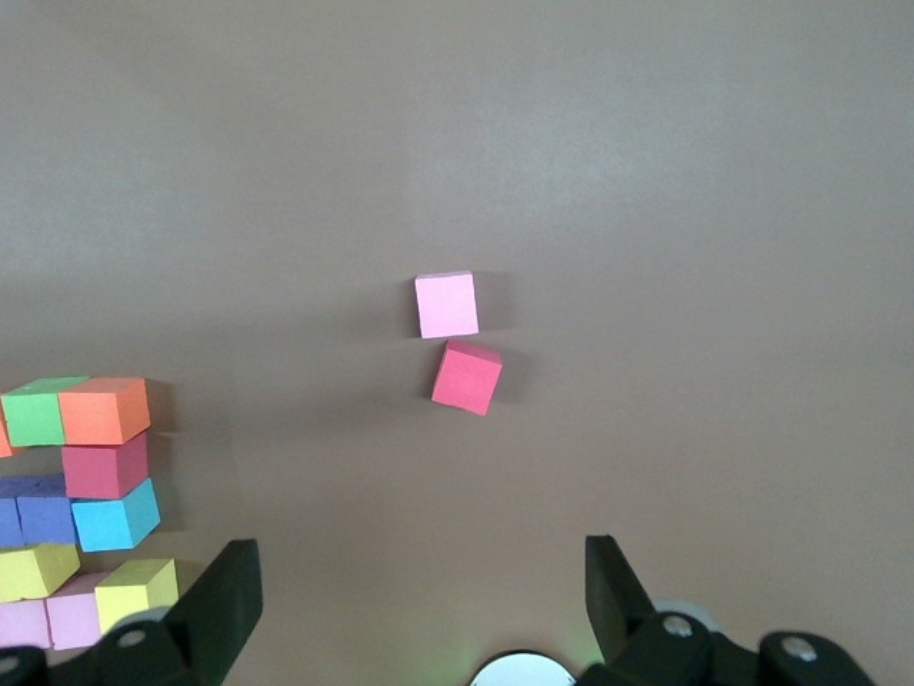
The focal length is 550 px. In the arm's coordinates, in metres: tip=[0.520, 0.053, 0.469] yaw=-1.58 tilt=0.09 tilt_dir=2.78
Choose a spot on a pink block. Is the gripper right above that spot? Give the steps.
Pink block: at (467, 372)
Where the gripper would land: (457, 323)
Offset right in the image ≈ 0.009 m
Offset up in the image ≈ -0.053 m
Image right, in the arm's axes = (cos(yaw), sin(yaw)) = (cos(-1.58), sin(-1.58)) = (-0.009, -1.000)
Image up, in the arm's axes = (-sin(yaw), cos(yaw)) = (1.000, -0.009)
Move = offset right × image right + offset up × image up = 0.009 × (-0.009, -1.000) + (-0.053) × (1.000, -0.009) = (-0.053, -0.009) m
Target = tip + move = (0.520, 0.053) + (-0.053, -0.009) = (0.467, 0.044) m
Distance to move = √((-0.053)² + (-0.009)²) = 0.054 m
Lined up (within 0.02 m)? 0.054 ≥ 0.02, so no
